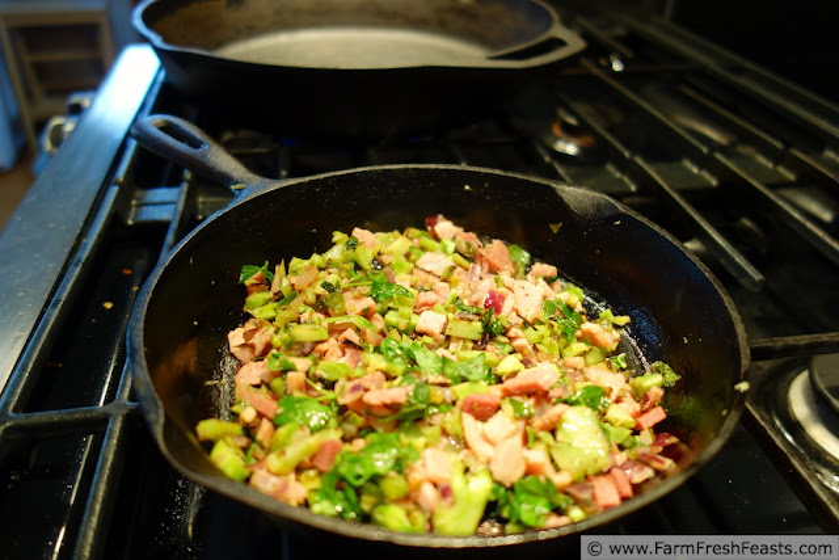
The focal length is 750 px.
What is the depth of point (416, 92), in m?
0.401
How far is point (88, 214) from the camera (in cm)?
37.3
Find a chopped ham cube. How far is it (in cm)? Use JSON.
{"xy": [509, 460], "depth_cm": 28.1}
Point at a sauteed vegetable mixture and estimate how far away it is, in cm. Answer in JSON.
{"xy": [437, 388], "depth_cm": 30.7}
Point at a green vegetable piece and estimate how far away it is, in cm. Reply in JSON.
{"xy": [464, 502], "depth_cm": 26.3}
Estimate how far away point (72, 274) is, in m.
0.331
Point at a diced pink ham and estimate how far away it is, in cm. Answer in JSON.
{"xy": [531, 380], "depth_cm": 30.9}
